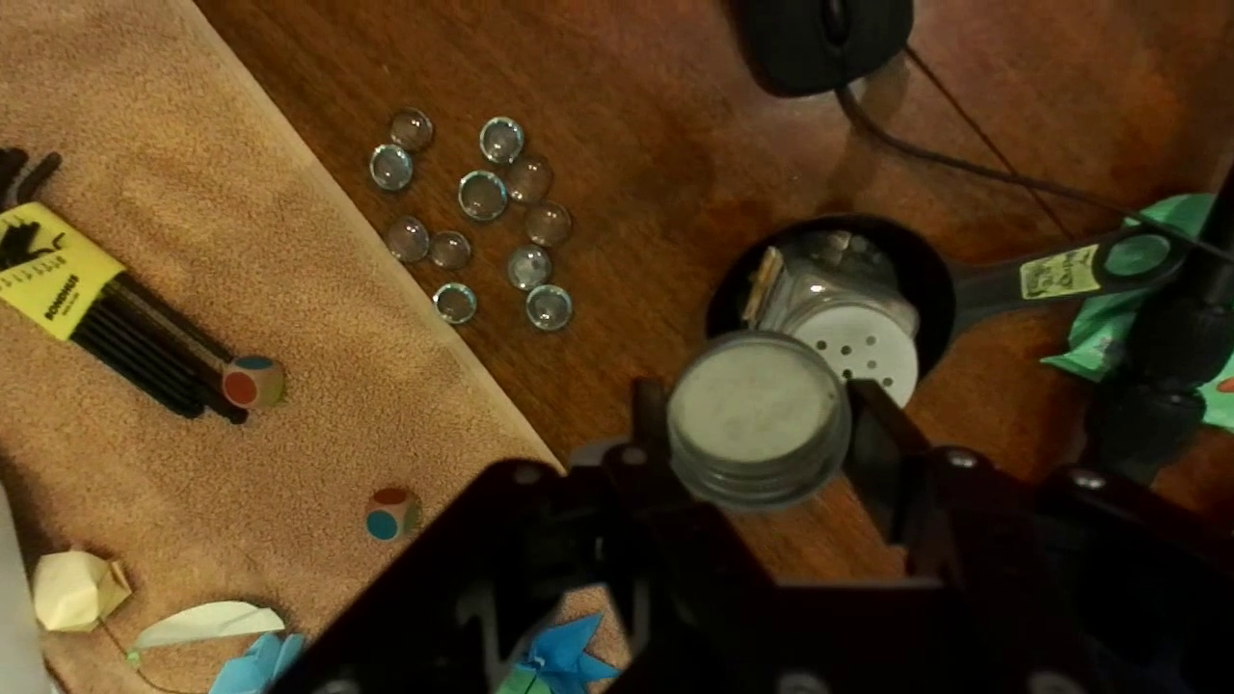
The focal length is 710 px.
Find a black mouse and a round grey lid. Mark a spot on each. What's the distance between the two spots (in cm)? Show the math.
Black mouse: pixel (829, 42), depth ≈ 25.8 cm
Round grey lid: pixel (752, 424), depth ≈ 16.7 cm
Offset across the image ≈ 13.7 cm
Depth offset = 25.8 - 16.7 = 9.1 cm
Straight-line distance = √(offset across the image² + depth offset²) = √(13.7² + 9.1²) = 16.4 cm
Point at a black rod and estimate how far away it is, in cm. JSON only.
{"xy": [1180, 357], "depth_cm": 25.5}
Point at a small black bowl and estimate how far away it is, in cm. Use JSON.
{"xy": [729, 311], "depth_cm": 28.5}
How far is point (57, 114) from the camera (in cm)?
31.4
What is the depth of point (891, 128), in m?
0.284
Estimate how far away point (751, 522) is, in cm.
34.4
